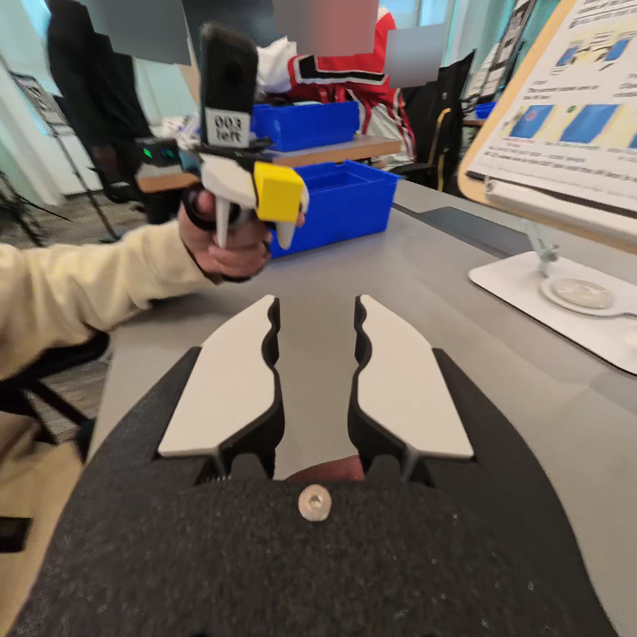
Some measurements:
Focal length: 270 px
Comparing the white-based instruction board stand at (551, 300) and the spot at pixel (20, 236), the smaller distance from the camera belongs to the white-based instruction board stand at (551, 300).
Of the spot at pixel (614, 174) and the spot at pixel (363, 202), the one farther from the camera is the spot at pixel (363, 202).
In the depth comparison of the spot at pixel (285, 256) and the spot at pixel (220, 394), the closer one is the spot at pixel (220, 394).
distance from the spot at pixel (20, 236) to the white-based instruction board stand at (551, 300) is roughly 169.0 inches
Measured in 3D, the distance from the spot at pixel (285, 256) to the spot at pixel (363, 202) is 6.8 inches.
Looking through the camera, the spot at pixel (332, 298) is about 15.2 inches away.
